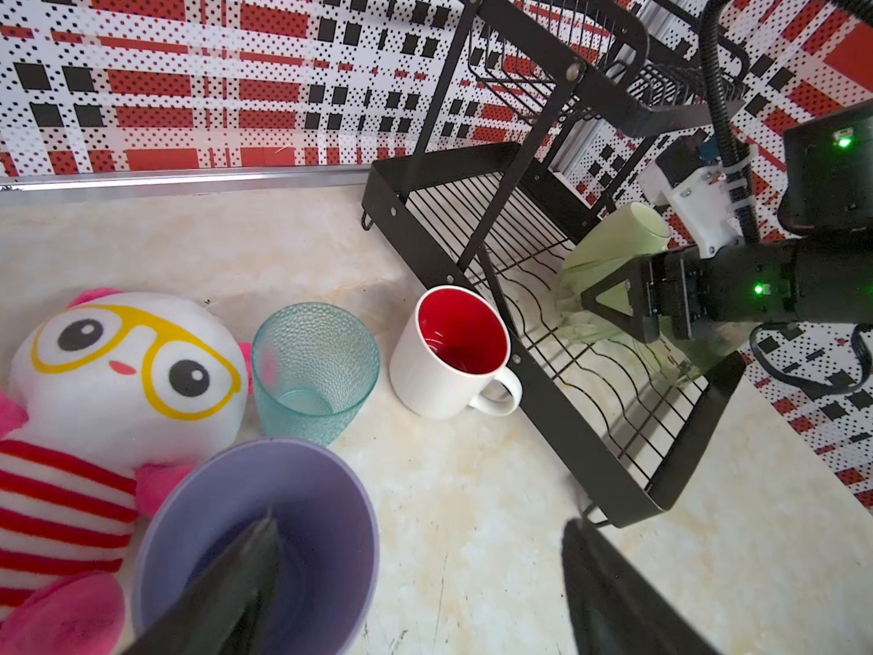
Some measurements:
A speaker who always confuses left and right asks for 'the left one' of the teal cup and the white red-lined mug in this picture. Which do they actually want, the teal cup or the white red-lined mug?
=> The white red-lined mug.
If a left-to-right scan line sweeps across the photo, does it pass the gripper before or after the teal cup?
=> After.
